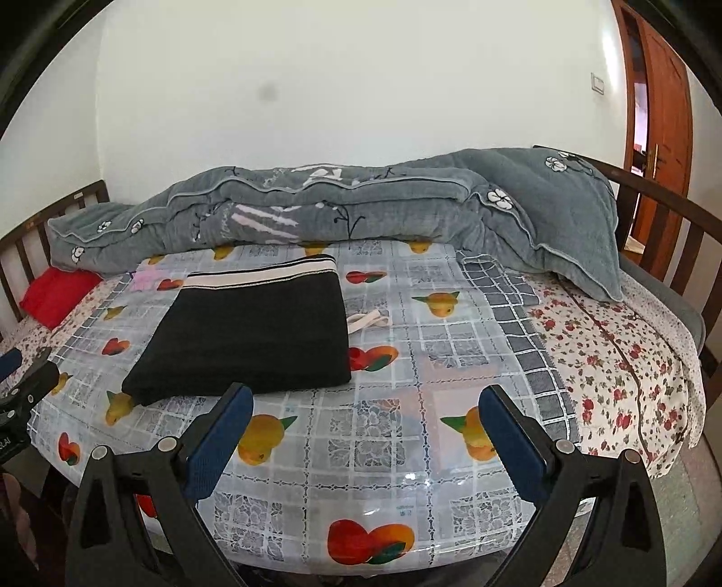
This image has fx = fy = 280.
- Give the pixel coordinates of the white drawstring.
= x=368, y=322
